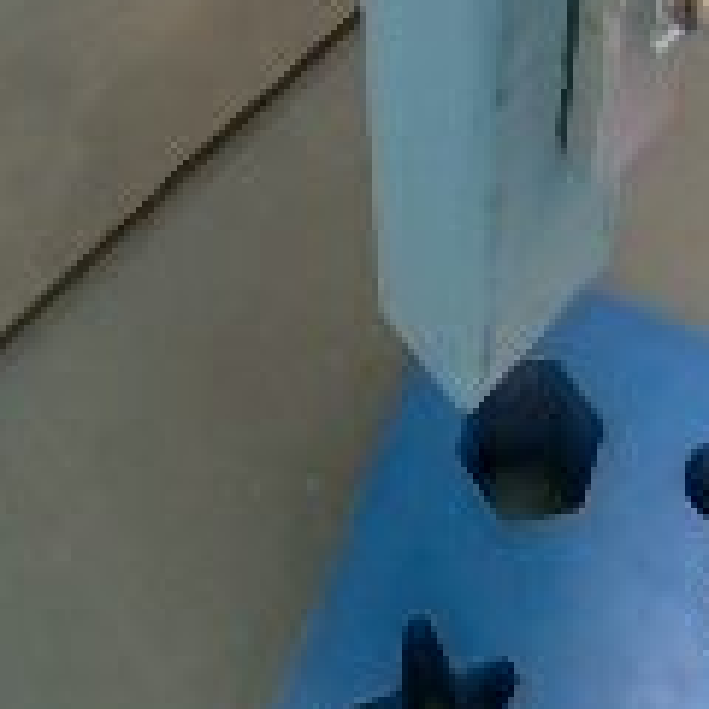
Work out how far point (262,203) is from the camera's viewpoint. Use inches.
15.3 in.

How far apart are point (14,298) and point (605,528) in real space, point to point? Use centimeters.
The distance is about 23.3 cm.

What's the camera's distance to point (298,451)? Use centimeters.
About 33.9 cm from the camera.

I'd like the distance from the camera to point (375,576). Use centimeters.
Its depth is about 26.2 cm.

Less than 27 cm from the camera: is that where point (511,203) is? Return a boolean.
True

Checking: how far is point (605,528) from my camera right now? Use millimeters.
I'd say 259 mm.

